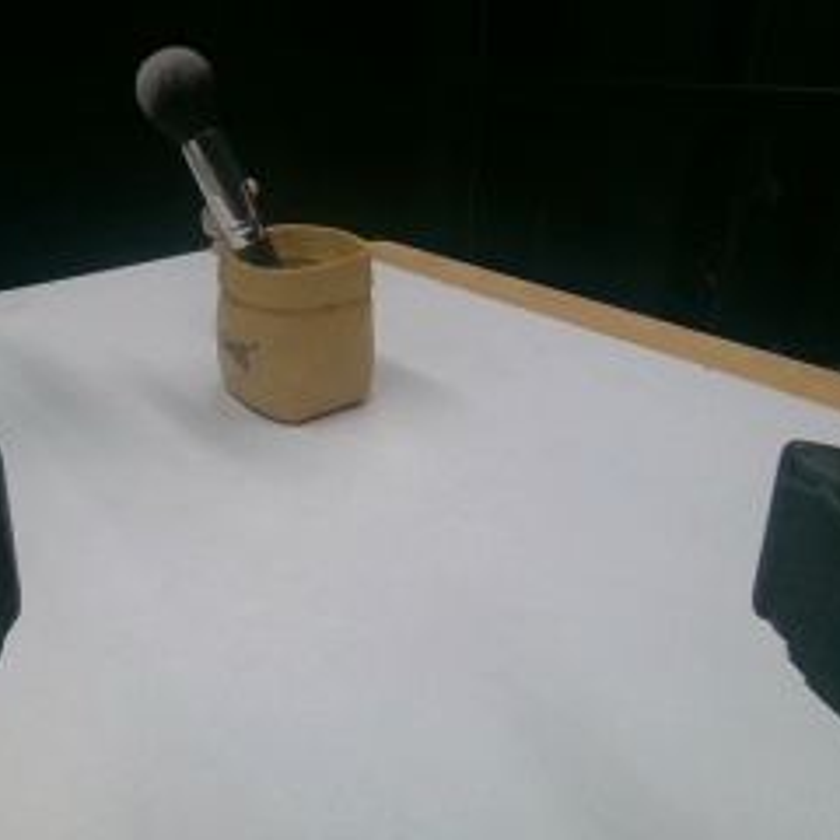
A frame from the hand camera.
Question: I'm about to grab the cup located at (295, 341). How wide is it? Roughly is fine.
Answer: I'd estimate 0.07 metres.

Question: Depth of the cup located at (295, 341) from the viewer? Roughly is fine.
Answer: I'd estimate 0.35 metres.

